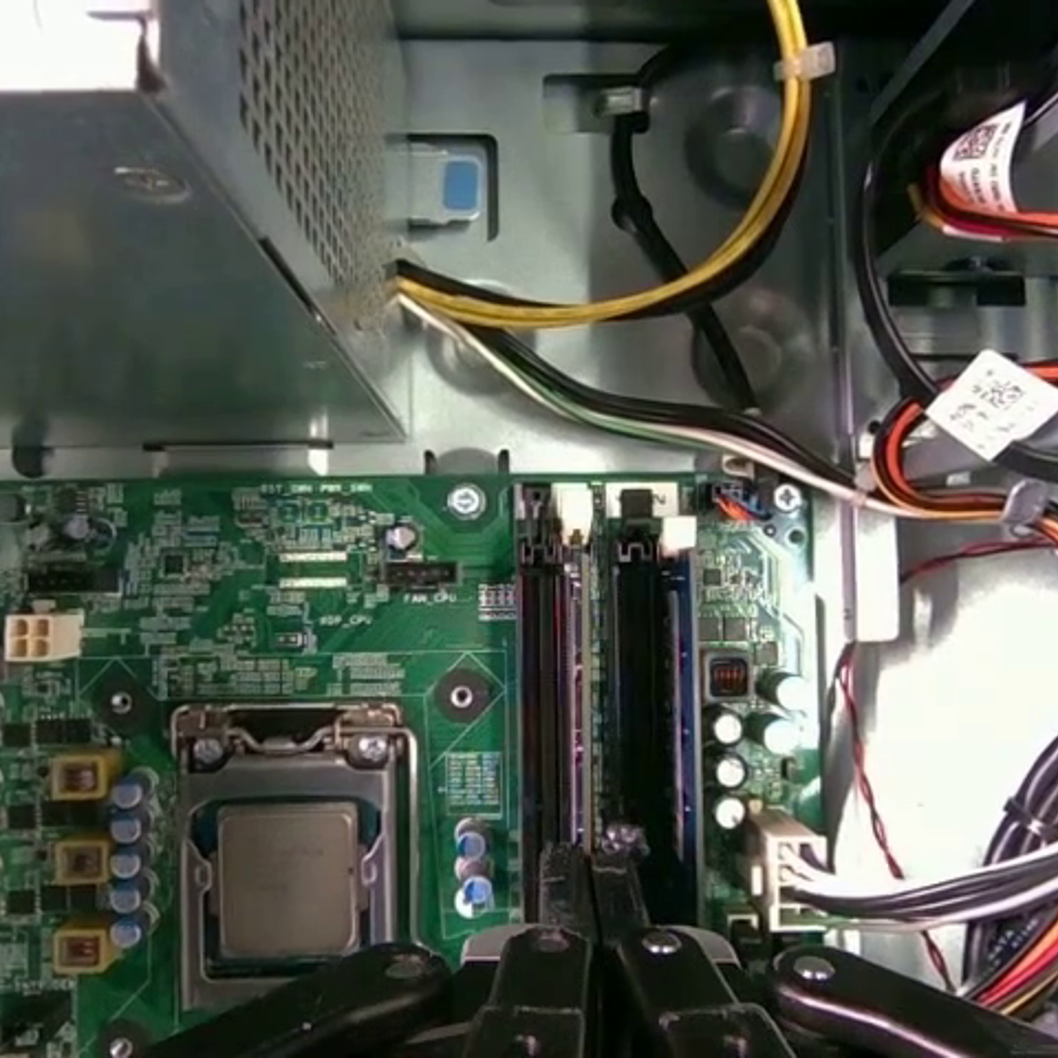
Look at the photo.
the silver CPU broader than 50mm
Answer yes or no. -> no
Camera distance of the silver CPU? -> approx. 186mm
